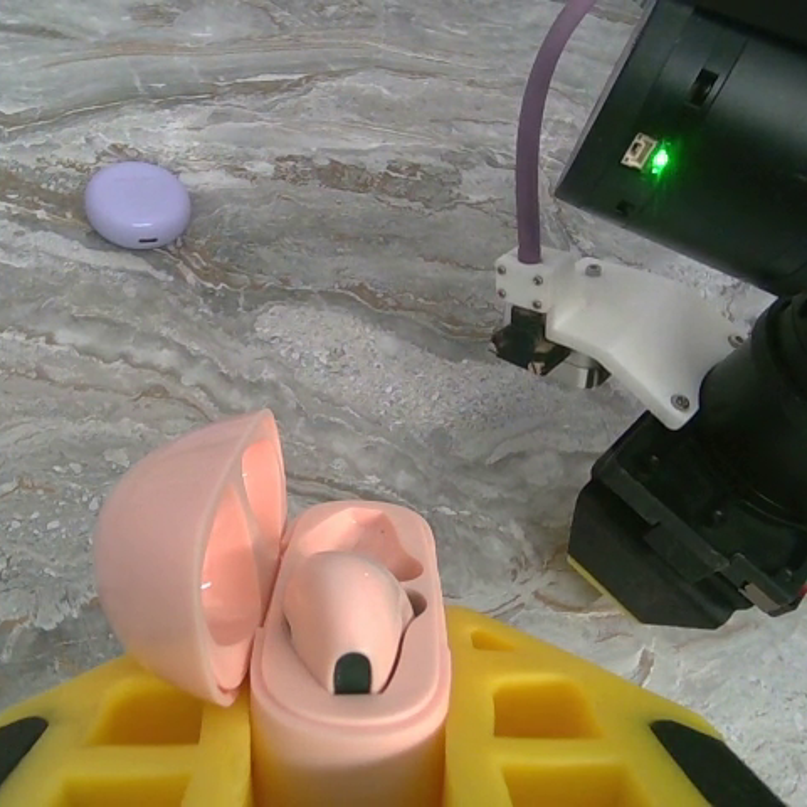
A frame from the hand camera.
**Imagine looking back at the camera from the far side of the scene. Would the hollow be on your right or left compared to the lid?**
left

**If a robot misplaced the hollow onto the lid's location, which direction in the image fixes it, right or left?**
right

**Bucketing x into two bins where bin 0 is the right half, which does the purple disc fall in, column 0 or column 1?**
column 1

